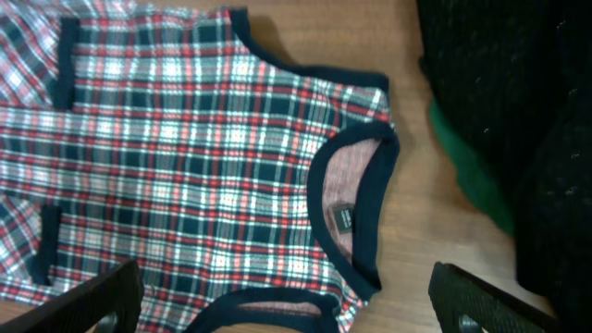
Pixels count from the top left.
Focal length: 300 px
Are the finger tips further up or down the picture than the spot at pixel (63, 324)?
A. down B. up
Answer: B
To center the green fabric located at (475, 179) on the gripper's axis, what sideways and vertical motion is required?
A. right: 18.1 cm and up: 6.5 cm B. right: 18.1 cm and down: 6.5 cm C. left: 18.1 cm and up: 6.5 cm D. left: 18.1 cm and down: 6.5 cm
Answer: B
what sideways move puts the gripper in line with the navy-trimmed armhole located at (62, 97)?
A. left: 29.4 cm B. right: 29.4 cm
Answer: A
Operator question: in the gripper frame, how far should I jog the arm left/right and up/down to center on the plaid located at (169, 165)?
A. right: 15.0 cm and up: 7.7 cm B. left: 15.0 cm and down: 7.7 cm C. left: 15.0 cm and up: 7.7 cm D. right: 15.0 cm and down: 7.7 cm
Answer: B
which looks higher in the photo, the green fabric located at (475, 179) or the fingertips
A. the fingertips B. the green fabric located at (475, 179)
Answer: B
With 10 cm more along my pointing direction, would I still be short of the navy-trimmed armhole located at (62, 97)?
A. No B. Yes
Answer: B
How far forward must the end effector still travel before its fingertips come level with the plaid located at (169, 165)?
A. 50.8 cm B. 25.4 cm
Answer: B
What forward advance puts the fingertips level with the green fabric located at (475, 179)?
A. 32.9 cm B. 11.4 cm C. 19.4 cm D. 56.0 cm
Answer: C
